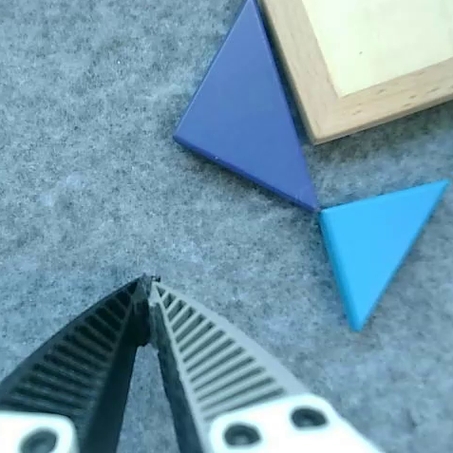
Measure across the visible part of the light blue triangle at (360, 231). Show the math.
Actual size ≈ 2.3 cm
Opposite edges: (324, 210), (404, 257)
Size in pixels = sqrt((404 - 324)^2 + (257 - 210)^2) = 93 px
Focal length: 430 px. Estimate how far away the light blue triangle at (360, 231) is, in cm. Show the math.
Depth = focal length * actual size / size in pixels = 430 * 2.3 / 93 = 10.6 cm
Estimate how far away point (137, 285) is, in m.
0.125
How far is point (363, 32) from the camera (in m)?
0.123
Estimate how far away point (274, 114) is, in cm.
12.1
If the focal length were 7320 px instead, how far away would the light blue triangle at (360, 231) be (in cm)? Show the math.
Depth = focal length * actual size / size in pixels = 7320 * 2.3 / 93 = 181.0 cm
